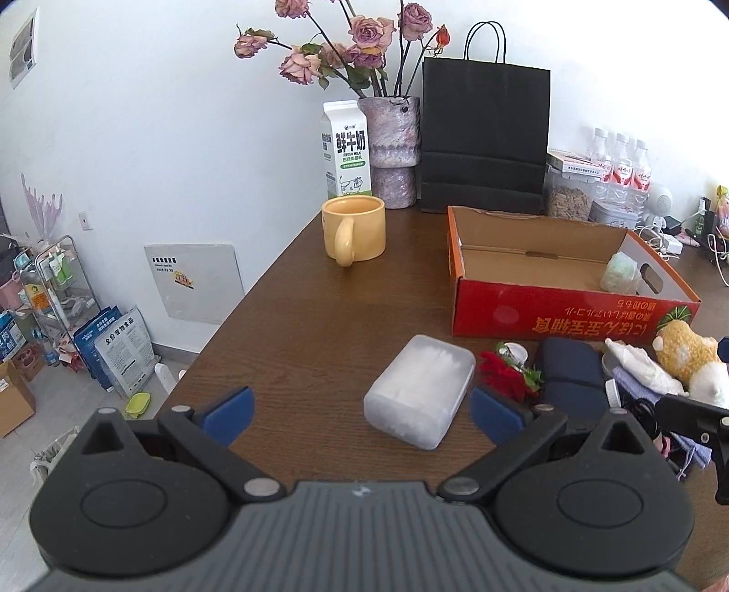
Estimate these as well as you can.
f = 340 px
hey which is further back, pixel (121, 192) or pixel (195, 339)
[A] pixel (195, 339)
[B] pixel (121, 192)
[A] pixel (195, 339)
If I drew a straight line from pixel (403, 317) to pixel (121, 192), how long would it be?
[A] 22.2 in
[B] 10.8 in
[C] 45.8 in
[C] 45.8 in
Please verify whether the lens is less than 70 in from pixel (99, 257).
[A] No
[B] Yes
[B] Yes
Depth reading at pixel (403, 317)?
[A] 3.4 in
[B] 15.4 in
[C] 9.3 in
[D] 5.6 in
[B] 15.4 in
